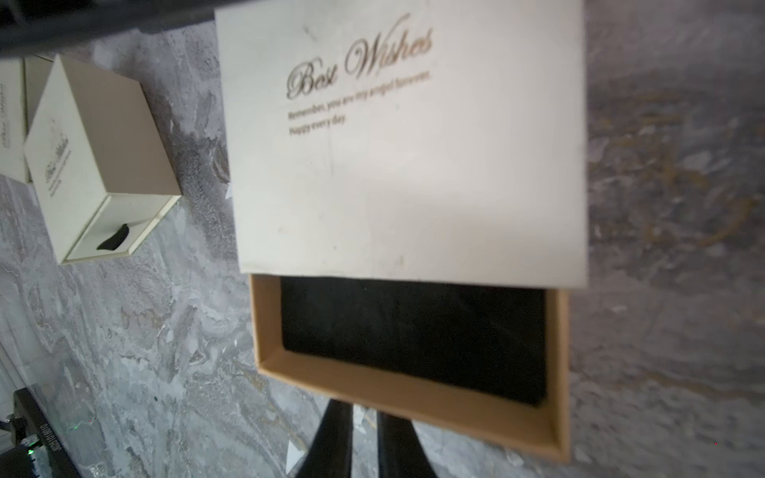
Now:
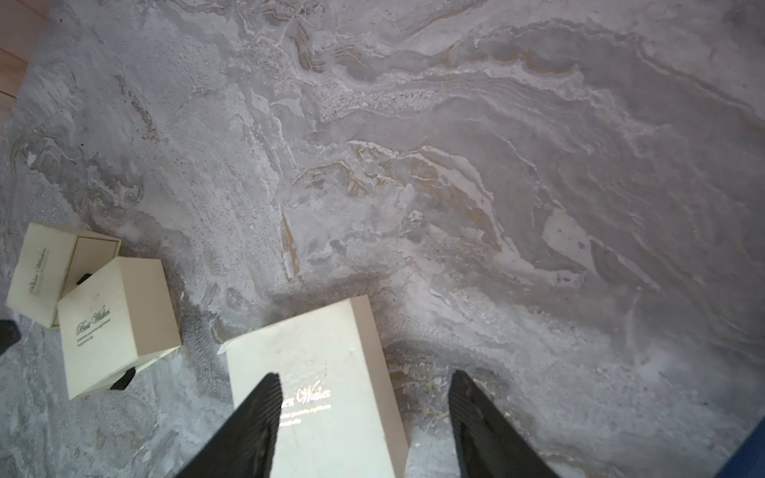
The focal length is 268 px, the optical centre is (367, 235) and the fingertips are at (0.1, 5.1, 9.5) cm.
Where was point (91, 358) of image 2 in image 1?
[64, 208]
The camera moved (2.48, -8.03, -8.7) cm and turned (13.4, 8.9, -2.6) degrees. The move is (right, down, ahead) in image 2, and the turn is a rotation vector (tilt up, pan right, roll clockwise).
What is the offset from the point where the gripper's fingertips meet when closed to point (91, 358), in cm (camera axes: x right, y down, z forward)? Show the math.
Same point in image 1: (64, 208)
Lens distortion: small
Corrected for the turn = (64, 208) rotated by (-13.4, -8.9, 2.6) degrees = (-50, 254)
Parallax in x = -50 - 91 = -141 px
Pixels from centre = -50 - 367 = -417 px
Depth = (focal length * move right - pixels from centre * move ahead) / parallax = (268 * 2.48 - (-417) * (-8.7)) / (-141) = (664.64 - 3627.9) / (-141) = -2963.26 / (-141) = 21.0 cm
Right of the camera: about -21.7 cm
Down from the camera: about 9.0 cm
Offset = (right, down, depth) - fingertips = (-21.7, 9.0, 21.0) - (0.1, 5.1, 9.5) = (-21.8, 3.9, 11.5) cm
Would closing now pinch that exact spot? no
